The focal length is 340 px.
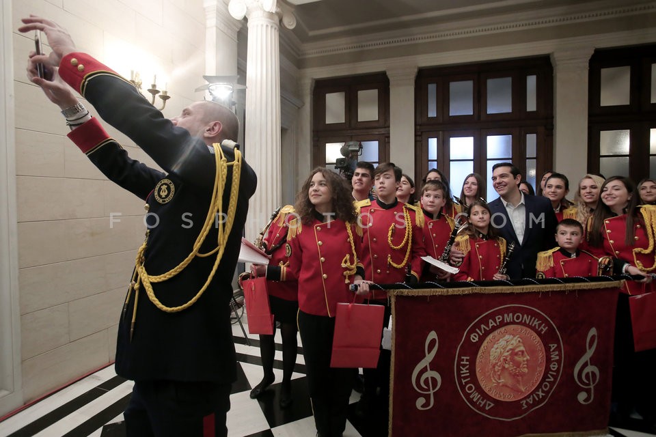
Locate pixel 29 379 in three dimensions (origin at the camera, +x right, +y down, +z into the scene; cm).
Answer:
(-191, 103, 220)

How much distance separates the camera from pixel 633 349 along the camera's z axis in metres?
2.10

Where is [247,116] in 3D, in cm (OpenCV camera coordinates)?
(-93, -119, 400)

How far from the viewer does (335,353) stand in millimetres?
1546

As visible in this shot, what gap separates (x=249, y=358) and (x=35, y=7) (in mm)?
2921

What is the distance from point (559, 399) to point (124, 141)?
11.4 ft

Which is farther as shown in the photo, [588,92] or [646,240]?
[588,92]

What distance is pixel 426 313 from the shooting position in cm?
162

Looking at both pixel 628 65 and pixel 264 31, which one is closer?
pixel 264 31

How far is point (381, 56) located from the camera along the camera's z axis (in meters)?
6.19

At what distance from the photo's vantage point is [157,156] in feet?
2.68

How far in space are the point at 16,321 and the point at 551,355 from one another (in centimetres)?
306

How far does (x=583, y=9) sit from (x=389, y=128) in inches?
130

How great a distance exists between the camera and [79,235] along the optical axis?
2523mm

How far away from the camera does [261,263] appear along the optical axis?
2.01 metres

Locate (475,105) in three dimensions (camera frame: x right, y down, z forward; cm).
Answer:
(255, -196, 594)

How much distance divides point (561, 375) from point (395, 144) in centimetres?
491

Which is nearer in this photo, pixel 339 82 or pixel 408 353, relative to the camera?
pixel 408 353

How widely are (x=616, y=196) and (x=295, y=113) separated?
5337mm

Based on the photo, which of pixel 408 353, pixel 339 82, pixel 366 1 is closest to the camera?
pixel 408 353

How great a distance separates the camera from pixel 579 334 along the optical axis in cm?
175

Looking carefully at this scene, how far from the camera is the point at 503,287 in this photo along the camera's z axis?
64.9 inches

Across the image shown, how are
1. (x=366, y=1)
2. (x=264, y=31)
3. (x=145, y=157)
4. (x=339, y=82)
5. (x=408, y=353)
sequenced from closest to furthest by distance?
(x=408, y=353), (x=145, y=157), (x=264, y=31), (x=366, y=1), (x=339, y=82)
